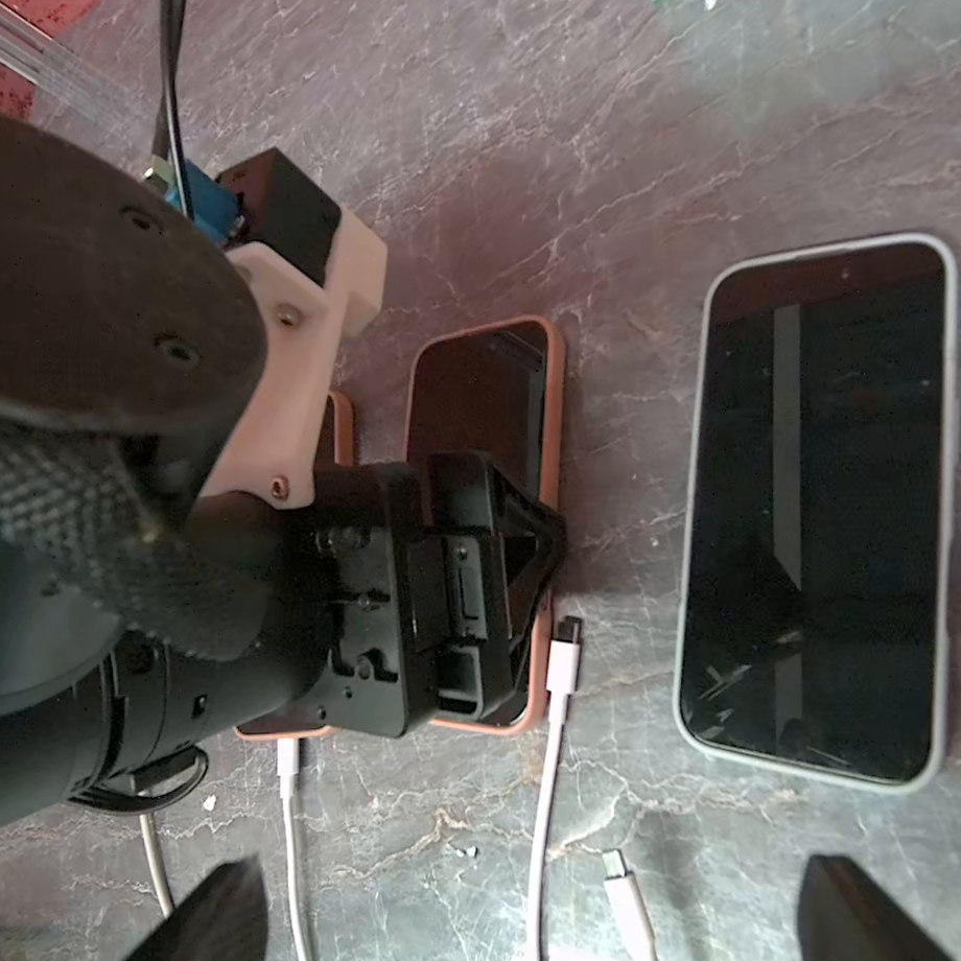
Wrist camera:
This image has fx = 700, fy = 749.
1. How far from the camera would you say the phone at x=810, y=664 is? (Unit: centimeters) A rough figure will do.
20 cm
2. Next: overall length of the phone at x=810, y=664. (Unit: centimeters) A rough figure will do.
15 cm
